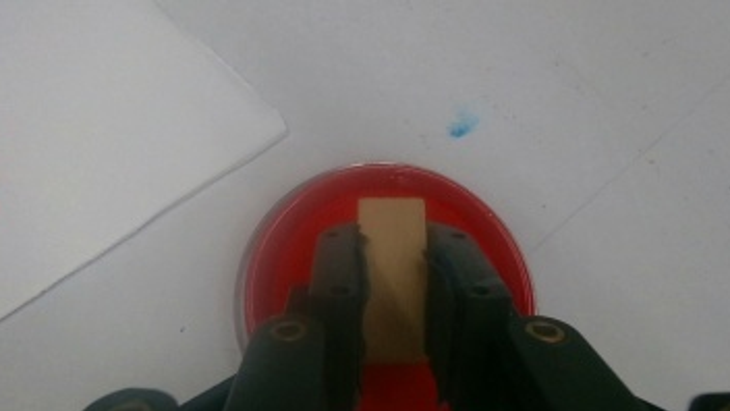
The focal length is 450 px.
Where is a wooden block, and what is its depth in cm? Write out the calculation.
Position in the image: (388, 216)
Endpoints: (392, 198), (392, 362)
Size in the image = 362 - 198 = 164 px
Actual size: about 3.5 cm
Depth = focal length * actual size / size in the image = 450 * 3.5 / 164 = 9.6 cm
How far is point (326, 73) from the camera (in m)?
0.15
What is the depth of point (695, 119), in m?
0.17
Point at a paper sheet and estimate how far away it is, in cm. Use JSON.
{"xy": [88, 115], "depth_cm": 14.2}
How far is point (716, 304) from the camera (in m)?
0.14
